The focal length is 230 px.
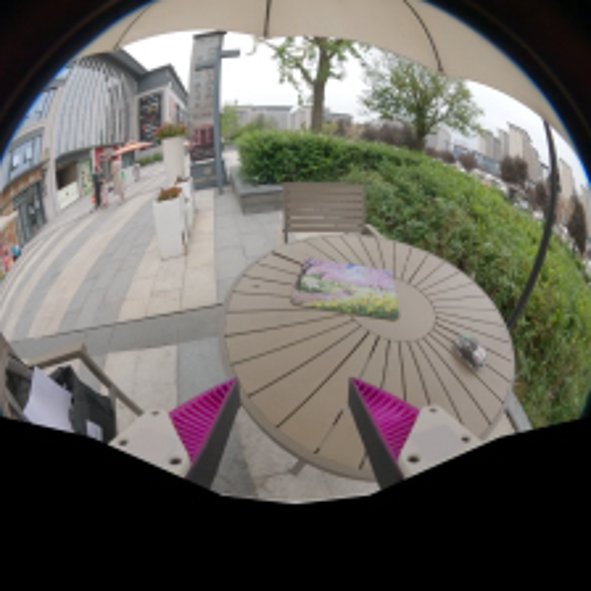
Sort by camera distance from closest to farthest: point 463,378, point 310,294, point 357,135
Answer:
point 463,378
point 310,294
point 357,135

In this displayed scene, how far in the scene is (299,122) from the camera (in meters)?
4.50

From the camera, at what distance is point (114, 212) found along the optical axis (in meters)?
3.84

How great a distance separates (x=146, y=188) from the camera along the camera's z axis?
502.5 cm

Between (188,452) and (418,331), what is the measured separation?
0.54 m

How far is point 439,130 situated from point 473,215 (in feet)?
16.97

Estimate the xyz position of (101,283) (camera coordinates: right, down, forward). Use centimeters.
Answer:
(-214.2, -12.2, 184.8)

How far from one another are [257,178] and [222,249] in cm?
164.0

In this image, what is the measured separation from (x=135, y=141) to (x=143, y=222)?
20.472 ft

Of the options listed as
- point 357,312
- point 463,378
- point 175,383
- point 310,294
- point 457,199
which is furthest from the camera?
point 457,199

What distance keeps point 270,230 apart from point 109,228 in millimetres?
3216

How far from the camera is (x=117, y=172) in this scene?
3886 millimetres

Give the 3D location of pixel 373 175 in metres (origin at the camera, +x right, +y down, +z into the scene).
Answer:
(1.050, -1.615, 2.708)

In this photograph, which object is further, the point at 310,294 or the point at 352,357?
the point at 310,294

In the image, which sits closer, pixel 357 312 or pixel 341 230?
pixel 357 312

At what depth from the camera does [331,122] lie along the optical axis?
4.55 metres

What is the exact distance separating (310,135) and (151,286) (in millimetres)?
3238

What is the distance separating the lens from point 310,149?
322.8 cm

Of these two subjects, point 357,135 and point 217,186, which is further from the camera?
point 357,135

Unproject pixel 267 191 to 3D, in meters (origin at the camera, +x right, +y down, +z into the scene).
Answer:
(-0.417, -1.540, 3.188)

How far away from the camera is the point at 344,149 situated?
340.6 centimetres

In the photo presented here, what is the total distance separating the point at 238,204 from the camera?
12.088ft

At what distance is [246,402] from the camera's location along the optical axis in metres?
0.36
